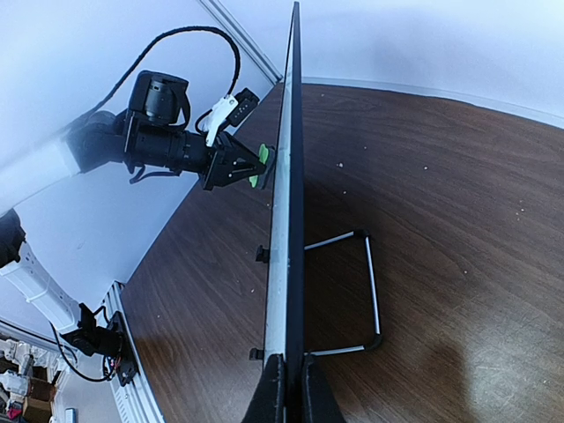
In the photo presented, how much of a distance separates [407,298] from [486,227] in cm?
12.3

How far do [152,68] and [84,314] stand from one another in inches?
22.49

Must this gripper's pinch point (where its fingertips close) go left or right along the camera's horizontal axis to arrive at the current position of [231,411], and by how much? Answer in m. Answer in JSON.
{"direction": "left", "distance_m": 0.079}

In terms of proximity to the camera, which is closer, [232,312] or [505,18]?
[505,18]

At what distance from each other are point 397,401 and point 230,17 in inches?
32.79

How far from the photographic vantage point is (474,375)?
223mm

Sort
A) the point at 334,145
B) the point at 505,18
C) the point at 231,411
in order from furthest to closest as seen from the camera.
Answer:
the point at 334,145, the point at 231,411, the point at 505,18

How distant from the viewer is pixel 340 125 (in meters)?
0.518

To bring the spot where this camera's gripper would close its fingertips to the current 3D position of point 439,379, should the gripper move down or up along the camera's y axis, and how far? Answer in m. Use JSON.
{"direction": "down", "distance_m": 0.118}

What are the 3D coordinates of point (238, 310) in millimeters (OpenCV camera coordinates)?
(-74, 155, 440)

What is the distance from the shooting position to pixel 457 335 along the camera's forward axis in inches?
10.03

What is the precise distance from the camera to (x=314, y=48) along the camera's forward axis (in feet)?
1.852

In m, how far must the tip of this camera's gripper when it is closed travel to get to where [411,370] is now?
0.244

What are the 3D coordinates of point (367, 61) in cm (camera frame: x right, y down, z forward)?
(15.0, -27.6, 49.5)

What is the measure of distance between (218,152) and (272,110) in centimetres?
34.7

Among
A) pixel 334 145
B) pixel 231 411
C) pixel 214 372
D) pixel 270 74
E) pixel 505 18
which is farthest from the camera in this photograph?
pixel 270 74

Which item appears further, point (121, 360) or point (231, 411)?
point (121, 360)

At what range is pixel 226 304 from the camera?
459 mm

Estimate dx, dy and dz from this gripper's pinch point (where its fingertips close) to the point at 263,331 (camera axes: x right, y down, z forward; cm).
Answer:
(-3.4, 11.6, 30.2)

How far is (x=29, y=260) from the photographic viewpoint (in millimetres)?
369

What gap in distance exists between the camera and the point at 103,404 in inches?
19.97

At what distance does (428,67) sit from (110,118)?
47.7 cm

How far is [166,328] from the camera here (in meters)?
0.512

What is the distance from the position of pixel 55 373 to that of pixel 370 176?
3.851ft

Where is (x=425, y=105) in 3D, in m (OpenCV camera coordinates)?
(0.225, -0.169, 0.429)

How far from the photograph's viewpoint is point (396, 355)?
0.926 feet
